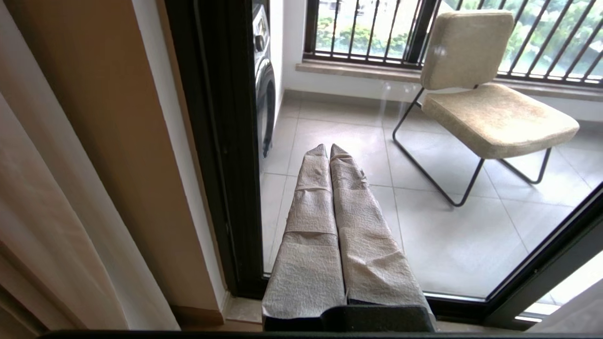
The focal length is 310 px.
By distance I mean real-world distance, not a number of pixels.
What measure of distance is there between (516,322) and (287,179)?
115.3 centimetres

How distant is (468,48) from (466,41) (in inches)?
2.06

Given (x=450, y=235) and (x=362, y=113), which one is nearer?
(x=450, y=235)

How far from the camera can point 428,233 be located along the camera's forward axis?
1.439 m

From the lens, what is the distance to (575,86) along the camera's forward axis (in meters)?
2.066

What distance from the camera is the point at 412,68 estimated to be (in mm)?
2083

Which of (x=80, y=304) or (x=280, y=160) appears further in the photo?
(x=280, y=160)

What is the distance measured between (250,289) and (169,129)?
79.7 centimetres

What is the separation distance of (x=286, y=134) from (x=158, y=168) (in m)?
1.348

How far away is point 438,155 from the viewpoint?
1871 mm

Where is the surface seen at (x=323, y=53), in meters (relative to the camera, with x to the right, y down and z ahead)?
(0.140, -0.882, 2.080)

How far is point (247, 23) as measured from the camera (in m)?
0.544

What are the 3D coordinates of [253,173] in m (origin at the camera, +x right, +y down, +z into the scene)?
(-0.130, -0.022, 0.794)

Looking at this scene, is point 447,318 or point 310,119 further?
point 310,119

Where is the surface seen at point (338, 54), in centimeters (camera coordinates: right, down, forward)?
(23.7, -88.0, 208.2)

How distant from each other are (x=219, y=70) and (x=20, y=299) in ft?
2.223

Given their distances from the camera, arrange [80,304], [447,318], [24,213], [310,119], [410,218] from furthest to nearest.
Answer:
[310,119] > [410,218] > [447,318] > [80,304] > [24,213]

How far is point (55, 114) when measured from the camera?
1.515 ft

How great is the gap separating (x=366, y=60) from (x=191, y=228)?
1.786 m

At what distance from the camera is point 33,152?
0.461 meters

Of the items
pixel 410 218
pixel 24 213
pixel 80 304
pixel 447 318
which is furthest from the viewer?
pixel 410 218

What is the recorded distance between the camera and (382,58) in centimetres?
205.8

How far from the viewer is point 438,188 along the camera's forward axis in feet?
5.407
